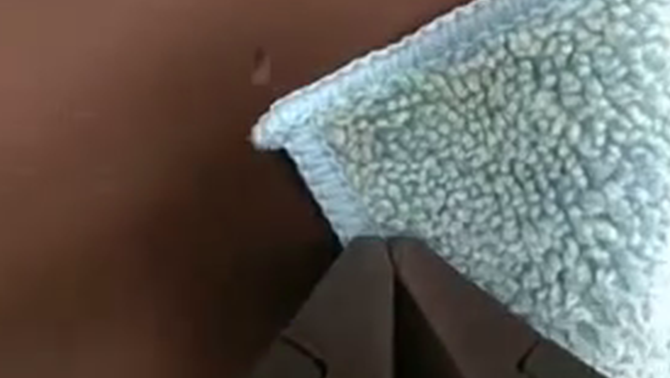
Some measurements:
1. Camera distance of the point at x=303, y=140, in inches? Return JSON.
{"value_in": 4.5}
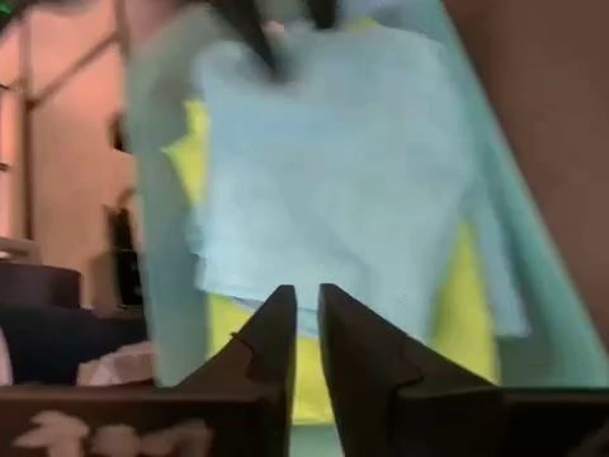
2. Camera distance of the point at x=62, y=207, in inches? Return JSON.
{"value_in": 76.2}
